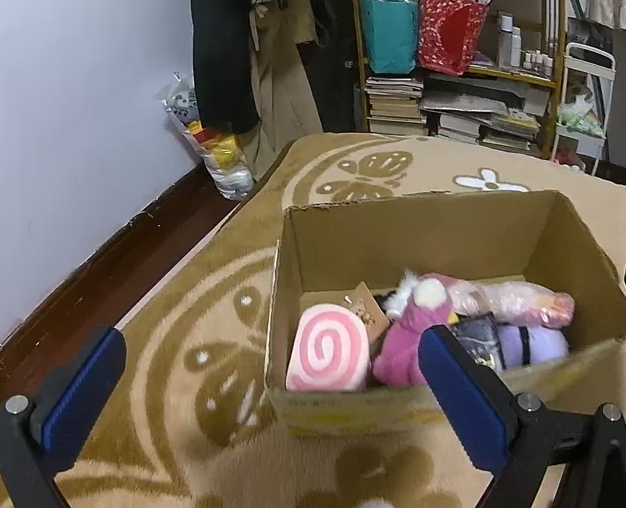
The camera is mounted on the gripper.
measured depth of the spot at (45,30):
57.3 cm
the spot at (154,266) z distance from camera:
107.8 cm
nearer of the spot at (309,20) and the spot at (198,302):
The spot at (198,302)
